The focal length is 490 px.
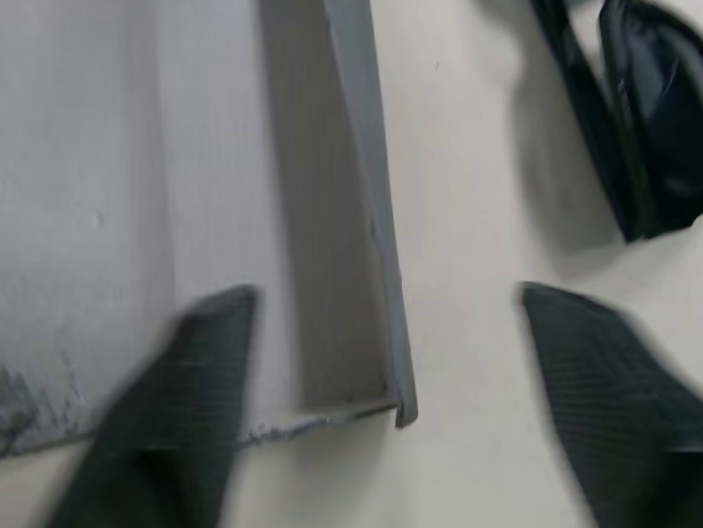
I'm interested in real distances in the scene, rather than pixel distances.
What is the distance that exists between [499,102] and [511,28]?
2.5 centimetres

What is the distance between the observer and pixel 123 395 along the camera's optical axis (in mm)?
66

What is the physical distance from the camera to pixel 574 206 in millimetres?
139

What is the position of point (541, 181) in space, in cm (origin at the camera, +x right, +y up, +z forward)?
(5.5, 2.4, 14.0)

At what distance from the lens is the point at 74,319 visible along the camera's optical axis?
0.13m

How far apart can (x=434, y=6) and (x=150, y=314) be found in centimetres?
12.4

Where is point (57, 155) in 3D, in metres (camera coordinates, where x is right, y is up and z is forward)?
(-0.084, 0.031, 0.136)

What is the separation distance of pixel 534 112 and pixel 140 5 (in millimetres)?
123

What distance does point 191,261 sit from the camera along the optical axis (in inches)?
5.28

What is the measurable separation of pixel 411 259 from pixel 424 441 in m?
0.05

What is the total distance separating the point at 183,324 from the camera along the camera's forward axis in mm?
80

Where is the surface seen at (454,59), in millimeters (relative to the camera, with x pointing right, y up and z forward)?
(31, 61, 144)

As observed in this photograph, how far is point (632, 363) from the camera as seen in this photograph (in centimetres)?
6.9

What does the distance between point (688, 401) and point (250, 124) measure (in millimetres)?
121

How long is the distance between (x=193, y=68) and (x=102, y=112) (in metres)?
0.03

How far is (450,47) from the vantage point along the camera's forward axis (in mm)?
145

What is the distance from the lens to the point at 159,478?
60mm

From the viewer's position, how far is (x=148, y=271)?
0.437 feet
